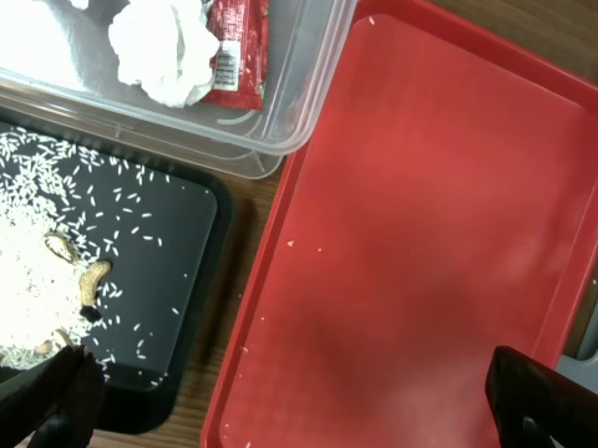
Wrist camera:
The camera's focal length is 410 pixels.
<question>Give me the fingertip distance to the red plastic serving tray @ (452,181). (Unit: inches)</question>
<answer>11.5 in away.</answer>
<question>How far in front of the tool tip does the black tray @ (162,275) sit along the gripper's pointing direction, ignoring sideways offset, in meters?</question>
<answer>Looks like 0.183 m.</answer>
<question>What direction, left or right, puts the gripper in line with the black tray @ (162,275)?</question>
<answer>Left!</answer>
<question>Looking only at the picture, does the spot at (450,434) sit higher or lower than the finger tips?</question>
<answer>The spot at (450,434) is lower in the picture.</answer>
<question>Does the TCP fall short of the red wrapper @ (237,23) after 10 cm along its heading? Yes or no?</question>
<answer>yes</answer>
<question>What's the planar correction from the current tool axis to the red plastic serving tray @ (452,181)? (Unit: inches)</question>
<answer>It's 5.3 in to the right and 1.8 in down in the gripper's frame.</answer>
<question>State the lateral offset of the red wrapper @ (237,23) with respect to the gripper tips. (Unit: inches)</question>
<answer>Close to 1.5 in to the left.</answer>
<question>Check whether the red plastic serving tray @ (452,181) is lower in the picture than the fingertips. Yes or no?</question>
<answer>No.</answer>
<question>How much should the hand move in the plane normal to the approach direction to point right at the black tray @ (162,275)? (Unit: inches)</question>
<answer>Aligning the claw with the black tray @ (162,275) in the gripper's frame takes 3.9 in to the left and 3.7 in down.</answer>
